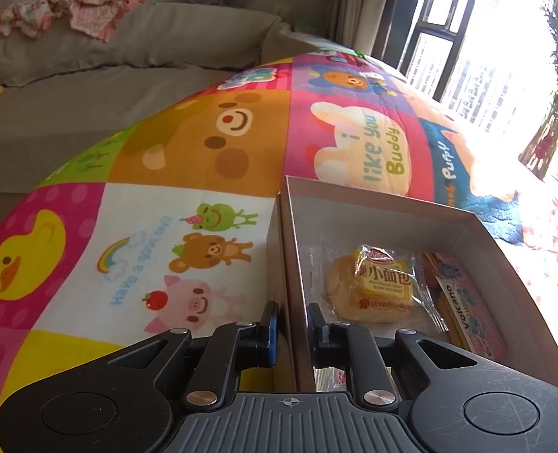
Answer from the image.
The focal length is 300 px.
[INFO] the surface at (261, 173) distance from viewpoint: 327 millimetres
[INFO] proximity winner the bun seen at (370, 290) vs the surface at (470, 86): the bun seen at (370, 290)
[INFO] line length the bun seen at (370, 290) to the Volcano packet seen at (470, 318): 98 millimetres
